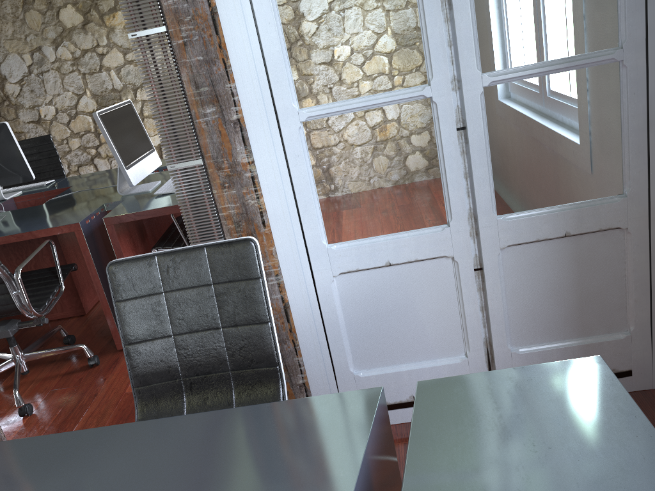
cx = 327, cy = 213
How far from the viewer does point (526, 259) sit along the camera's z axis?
185 centimetres

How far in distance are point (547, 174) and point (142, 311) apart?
1.27 metres

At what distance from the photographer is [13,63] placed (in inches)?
181

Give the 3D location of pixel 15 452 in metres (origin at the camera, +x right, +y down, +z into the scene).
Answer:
(-0.69, 0.53, 1.25)

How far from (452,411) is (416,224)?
0.80 metres

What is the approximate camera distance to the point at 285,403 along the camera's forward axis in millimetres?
1233

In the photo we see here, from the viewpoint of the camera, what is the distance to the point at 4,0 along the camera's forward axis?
4455mm

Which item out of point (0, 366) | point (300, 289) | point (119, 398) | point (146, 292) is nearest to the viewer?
point (146, 292)

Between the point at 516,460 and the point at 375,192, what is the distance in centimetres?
98

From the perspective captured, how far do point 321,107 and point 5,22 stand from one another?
3.97m

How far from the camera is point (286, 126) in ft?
5.64

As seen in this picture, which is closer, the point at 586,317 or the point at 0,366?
the point at 586,317

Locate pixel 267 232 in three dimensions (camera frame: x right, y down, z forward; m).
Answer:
(-0.20, 0.06, 1.83)

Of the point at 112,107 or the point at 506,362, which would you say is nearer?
the point at 506,362

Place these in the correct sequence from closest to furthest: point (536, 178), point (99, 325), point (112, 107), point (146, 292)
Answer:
point (146, 292)
point (536, 178)
point (112, 107)
point (99, 325)

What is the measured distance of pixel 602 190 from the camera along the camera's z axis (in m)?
1.77

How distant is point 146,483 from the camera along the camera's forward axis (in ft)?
3.55

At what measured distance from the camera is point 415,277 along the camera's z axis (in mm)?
1889

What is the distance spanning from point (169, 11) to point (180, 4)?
0.04 meters

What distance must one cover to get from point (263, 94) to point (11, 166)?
9.12 ft

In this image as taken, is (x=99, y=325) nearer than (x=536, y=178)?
No

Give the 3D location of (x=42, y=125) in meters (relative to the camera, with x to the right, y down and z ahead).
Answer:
(-2.40, -0.74, 4.78)

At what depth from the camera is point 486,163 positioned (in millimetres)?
1737
